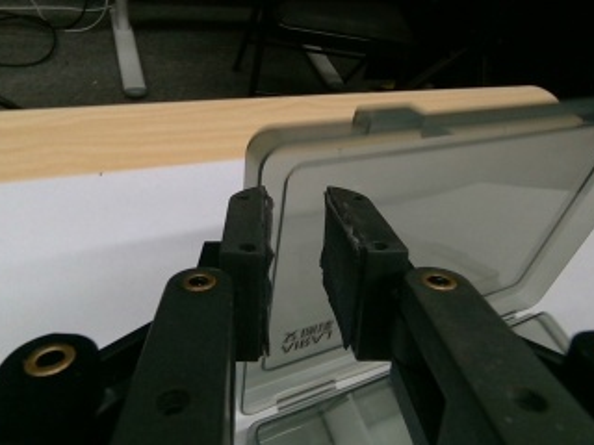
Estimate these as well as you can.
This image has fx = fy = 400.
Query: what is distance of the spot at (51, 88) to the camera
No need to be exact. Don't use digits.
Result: one hundred twenty centimetres
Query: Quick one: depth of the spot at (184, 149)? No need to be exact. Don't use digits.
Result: thirty-four centimetres
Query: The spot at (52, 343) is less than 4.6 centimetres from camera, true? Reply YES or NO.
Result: NO
